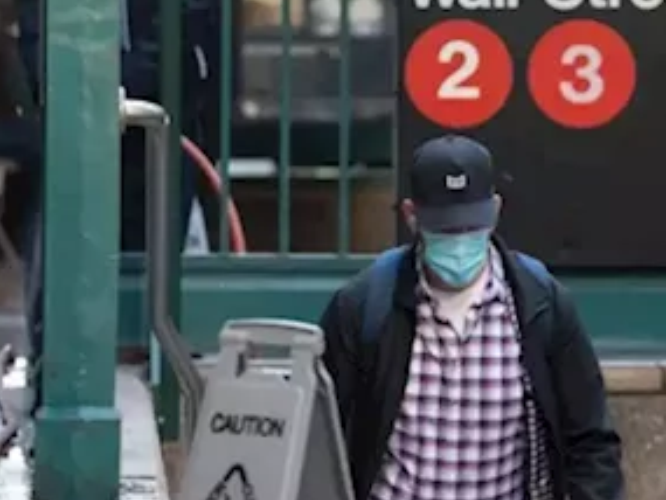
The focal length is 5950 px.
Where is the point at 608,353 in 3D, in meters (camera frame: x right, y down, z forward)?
(0.78, 0.30, 16.91)

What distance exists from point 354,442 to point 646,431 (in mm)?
2790

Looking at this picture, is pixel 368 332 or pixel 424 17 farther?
pixel 424 17

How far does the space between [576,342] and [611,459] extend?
0.93 ft

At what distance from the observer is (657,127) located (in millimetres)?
16923

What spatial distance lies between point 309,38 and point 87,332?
12027 millimetres

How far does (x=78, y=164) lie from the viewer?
12.6 m

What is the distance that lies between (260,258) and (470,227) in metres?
3.59

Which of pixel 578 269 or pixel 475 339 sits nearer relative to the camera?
pixel 475 339

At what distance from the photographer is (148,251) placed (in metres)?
13.6

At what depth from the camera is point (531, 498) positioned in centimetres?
1355

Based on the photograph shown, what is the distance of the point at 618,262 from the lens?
55.6 feet

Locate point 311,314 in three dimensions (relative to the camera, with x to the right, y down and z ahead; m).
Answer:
(-0.06, 0.18, 16.74)

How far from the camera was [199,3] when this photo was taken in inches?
663

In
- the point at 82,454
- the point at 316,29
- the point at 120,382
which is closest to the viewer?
the point at 82,454

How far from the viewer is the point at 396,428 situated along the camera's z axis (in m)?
13.3

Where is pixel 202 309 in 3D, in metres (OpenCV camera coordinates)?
(-0.37, 0.17, 16.68)

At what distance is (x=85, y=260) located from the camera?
41.3 ft

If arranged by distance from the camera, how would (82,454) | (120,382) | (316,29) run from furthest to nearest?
(316,29) → (120,382) → (82,454)

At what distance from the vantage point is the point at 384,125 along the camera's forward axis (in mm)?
27081

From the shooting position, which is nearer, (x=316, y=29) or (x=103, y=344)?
(x=103, y=344)

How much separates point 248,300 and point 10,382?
3.68ft

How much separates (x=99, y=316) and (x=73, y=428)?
0.25 meters
